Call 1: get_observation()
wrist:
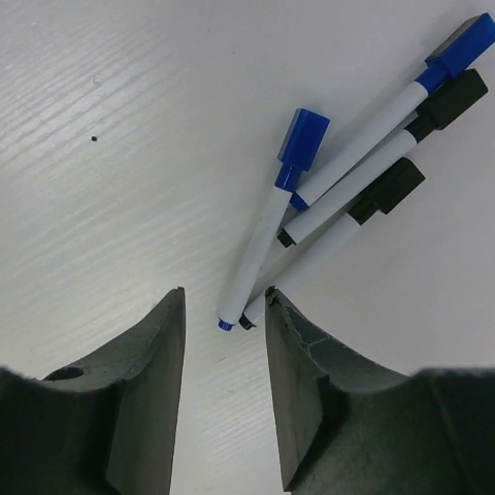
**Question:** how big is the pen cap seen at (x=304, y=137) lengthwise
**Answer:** approx. 0.023 m

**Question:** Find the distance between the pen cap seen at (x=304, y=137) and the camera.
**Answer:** approx. 0.164 m

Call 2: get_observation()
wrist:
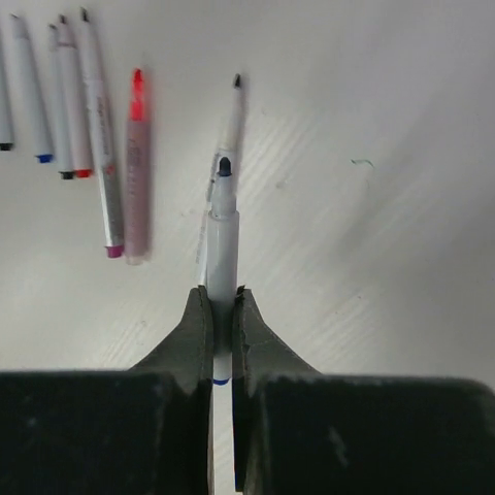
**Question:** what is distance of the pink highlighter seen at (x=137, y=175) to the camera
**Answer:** approx. 0.218 m

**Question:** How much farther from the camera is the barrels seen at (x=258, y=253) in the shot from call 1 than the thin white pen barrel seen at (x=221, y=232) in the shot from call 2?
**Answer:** 0.069 m

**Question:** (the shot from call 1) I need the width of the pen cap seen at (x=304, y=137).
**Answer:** approx. 0.014 m

